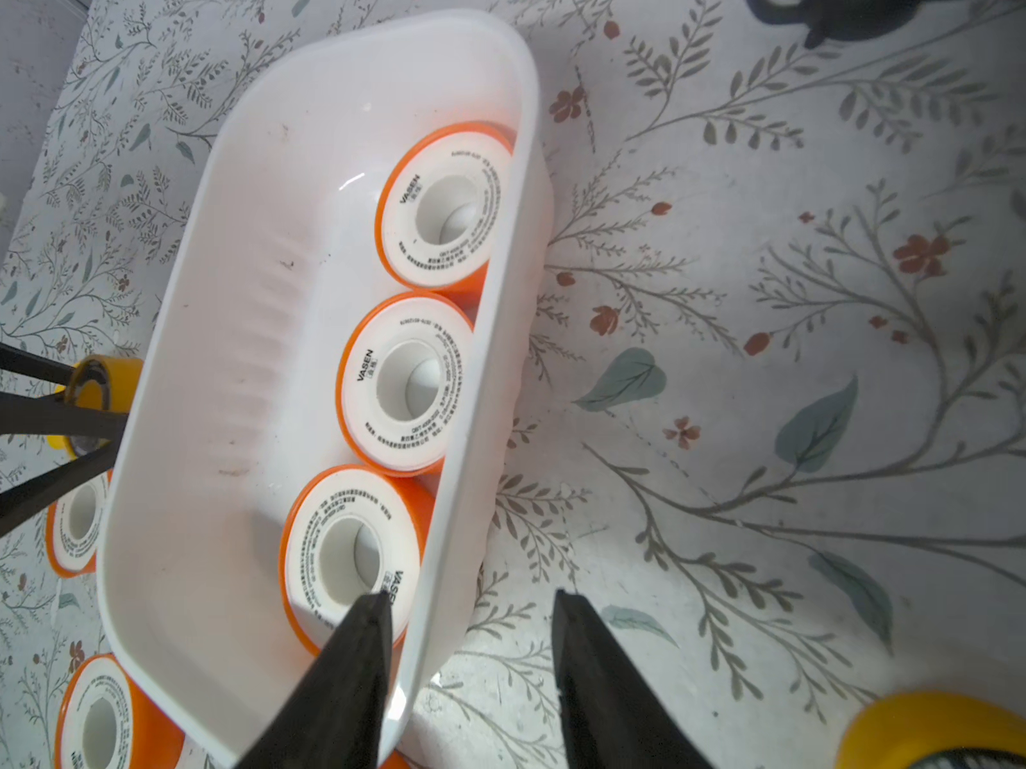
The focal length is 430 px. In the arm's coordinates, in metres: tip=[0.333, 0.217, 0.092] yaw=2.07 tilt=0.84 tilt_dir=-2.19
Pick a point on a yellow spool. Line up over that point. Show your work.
Yellow spool: pixel (917, 725)
Going straight down, the gripper lands at: (562, 573)
Error right in the image ≈ 0.091 m
Error up in the image ≈ -0.027 m
Image right, in the arm's axes = (cos(yaw), sin(yaw)) = (cos(2.07), sin(2.07)) = (-0.479, 0.878)
Image up, in the arm's axes = (-sin(yaw), cos(yaw)) = (-0.878, -0.479)
Move = error right × image right + error up × image up = 0.091 × (-0.479, 0.878) + (-0.027) × (-0.878, -0.479) = (-0.020, 0.093) m
Goal = tip + move = (0.333, 0.217) + (-0.020, 0.093) = (0.313, 0.310) m
Distance to move = √((-0.020)² + 0.093²) = 0.095 m
Lined up already (within 0.02 m)? 0.095 ≥ 0.02, so no
